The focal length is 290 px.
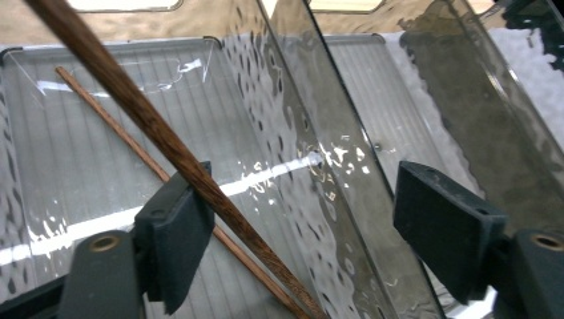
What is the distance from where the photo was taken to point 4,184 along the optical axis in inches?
5.88

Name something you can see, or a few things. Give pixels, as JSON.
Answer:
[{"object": "chopstick", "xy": [165, 141]}]

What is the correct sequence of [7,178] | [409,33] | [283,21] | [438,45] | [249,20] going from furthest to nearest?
[409,33]
[438,45]
[283,21]
[249,20]
[7,178]

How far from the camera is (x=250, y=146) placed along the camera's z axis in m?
0.22

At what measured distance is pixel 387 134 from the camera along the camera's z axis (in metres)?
0.28

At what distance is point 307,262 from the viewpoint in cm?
19.8

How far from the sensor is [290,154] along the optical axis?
7.31 inches

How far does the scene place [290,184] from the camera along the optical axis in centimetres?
19.4

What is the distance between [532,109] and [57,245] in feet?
1.15

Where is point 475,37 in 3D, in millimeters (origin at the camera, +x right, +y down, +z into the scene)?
(172, -109, 255)

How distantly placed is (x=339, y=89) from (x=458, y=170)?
0.18m

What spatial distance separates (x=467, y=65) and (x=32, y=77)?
33.9 cm

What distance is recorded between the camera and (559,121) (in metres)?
0.34

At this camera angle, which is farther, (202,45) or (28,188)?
(202,45)

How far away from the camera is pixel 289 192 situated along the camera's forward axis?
0.20m

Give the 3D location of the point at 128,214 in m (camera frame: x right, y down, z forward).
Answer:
(-0.095, 0.034, 0.178)

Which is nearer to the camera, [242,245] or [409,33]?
[242,245]

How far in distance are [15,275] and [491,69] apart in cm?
36.0
